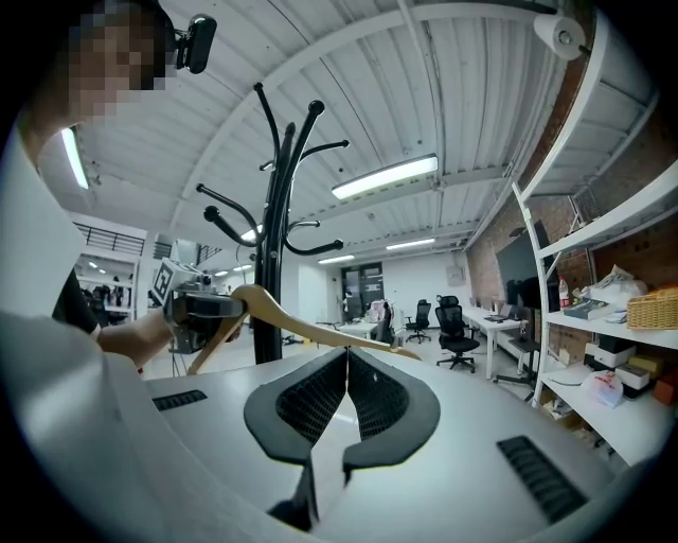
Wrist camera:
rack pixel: 277,211
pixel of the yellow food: not found
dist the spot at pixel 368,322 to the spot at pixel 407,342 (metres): 1.69
